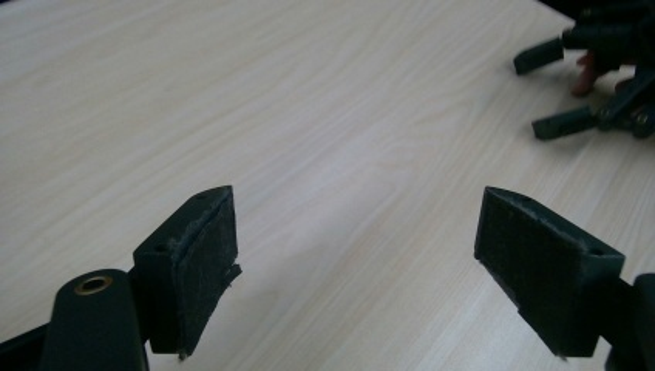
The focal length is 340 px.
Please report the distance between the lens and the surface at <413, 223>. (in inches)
9.7in
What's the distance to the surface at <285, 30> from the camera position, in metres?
0.334m
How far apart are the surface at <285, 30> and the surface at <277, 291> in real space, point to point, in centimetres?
25.4cm
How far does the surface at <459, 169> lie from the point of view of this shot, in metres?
0.278m
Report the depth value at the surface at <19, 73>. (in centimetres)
26.9cm
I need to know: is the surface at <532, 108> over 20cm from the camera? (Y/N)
Y
